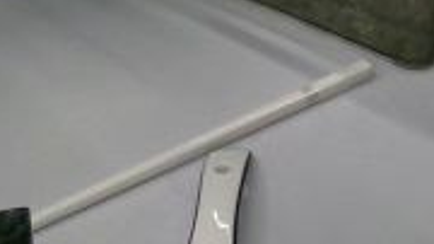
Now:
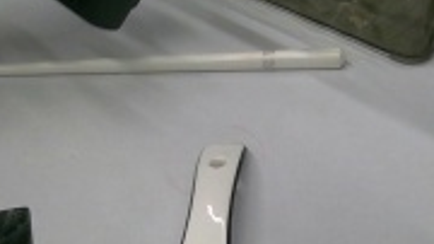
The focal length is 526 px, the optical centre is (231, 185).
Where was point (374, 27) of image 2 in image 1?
[378, 33]
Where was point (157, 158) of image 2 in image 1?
[163, 164]
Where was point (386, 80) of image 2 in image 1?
[390, 86]
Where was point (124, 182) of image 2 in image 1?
[129, 188]
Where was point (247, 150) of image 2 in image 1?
[252, 156]
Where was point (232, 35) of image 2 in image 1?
[236, 41]
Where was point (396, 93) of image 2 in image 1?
[400, 98]
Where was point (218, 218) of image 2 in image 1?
[224, 224]
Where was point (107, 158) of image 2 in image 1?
[112, 164]
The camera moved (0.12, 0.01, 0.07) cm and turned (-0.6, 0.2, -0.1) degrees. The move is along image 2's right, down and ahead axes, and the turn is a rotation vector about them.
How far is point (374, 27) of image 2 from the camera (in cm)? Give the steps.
Match in image 1: (378, 33)
Lens distortion: small
Without the rotation = (378, 33) rotated by (0.6, -0.2, 0.1) degrees = (377, 27)
Shift in x = 377 - 374 = 3 px, too small to triangulate
Depth ≈ 22.8 cm
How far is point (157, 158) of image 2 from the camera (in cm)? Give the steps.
Match in image 1: (163, 164)
Lens distortion: small
Without the rotation = (163, 164) rotated by (0.6, -0.2, 0.1) degrees = (161, 158)
Shift in x = 161 - 157 = 4 px, too small to triangulate
Depth ≈ 21.0 cm
